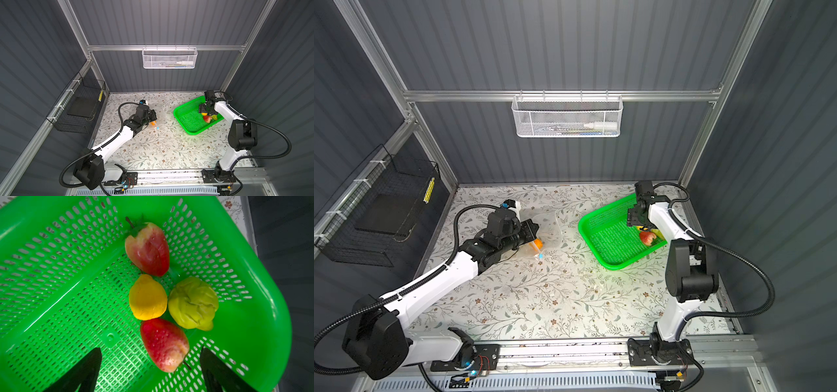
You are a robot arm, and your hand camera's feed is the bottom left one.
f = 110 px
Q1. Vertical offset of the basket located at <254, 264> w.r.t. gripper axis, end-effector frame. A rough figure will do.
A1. Up by 61 millimetres

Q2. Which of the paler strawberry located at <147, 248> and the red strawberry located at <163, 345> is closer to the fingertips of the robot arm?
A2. The red strawberry

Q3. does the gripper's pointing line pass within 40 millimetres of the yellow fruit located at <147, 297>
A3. Yes

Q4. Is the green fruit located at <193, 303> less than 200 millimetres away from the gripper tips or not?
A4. Yes

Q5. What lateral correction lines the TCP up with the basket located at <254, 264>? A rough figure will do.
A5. Right by 103 millimetres

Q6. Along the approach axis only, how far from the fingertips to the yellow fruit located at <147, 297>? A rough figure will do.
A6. 57 millimetres

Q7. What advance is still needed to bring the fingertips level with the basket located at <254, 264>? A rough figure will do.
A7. 45 millimetres

